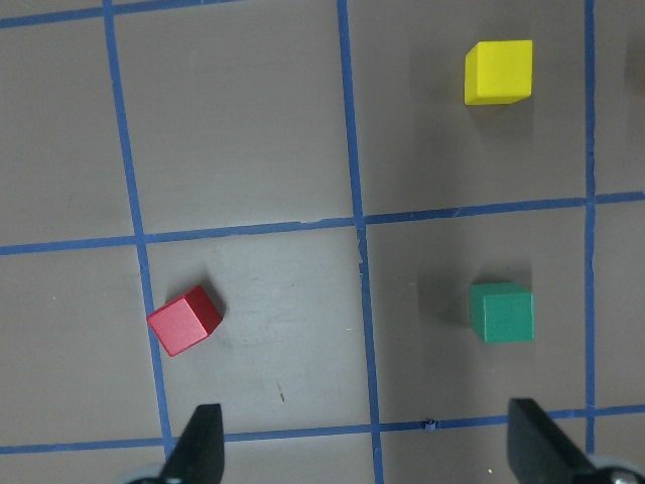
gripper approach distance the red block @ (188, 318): 12.2 in
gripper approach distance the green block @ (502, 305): 11.6 in
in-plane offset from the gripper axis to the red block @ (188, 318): 5.9 in to the left; 2.0 in down
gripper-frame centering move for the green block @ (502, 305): 6.3 in to the right; 1.3 in down
